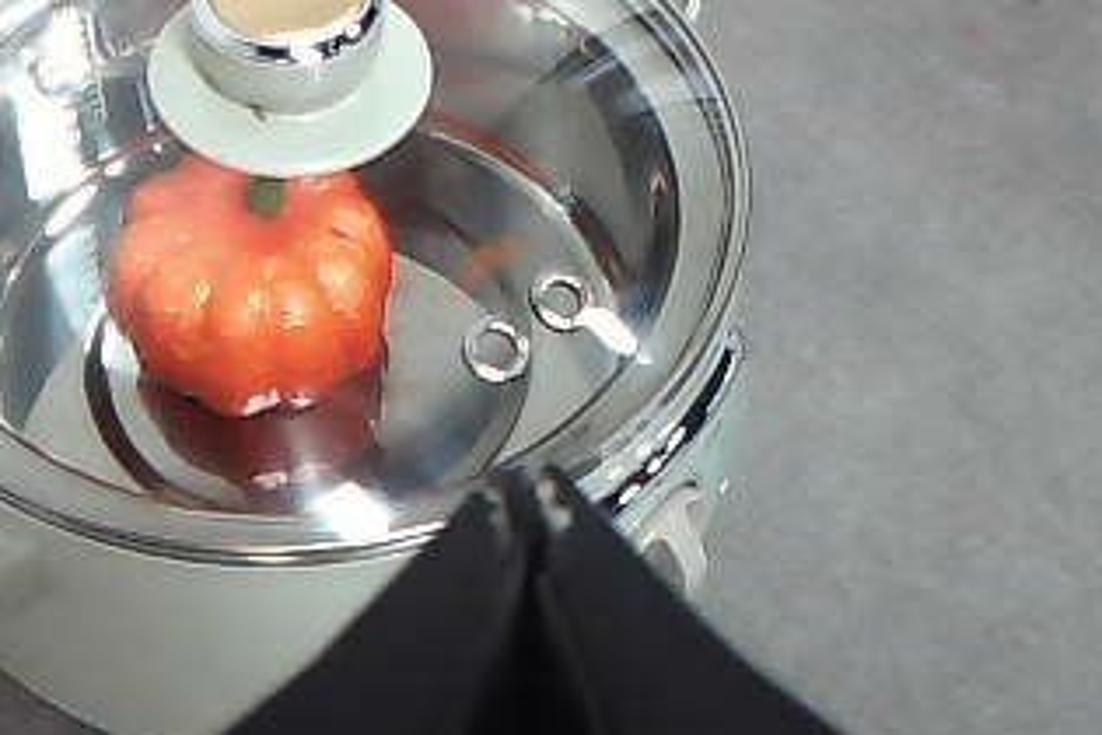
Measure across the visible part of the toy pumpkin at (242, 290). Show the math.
Physical size ≈ 7.7 cm
Edge pixels: (111, 278), (386, 305)
Apparent size = √((386 - 111)² + (305 - 278)²) = 276 px
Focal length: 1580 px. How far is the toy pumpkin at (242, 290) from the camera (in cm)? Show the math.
Depth = focal length · physical size / apparent size = 1580 · 7.7 / 276 = 44.1 cm
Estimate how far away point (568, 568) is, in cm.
10.9
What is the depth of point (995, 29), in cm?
67.4
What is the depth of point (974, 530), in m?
0.519
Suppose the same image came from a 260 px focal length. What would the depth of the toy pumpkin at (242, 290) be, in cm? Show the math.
Depth = focal length · physical size / apparent size = 260 · 7.7 / 276 = 7.3 cm
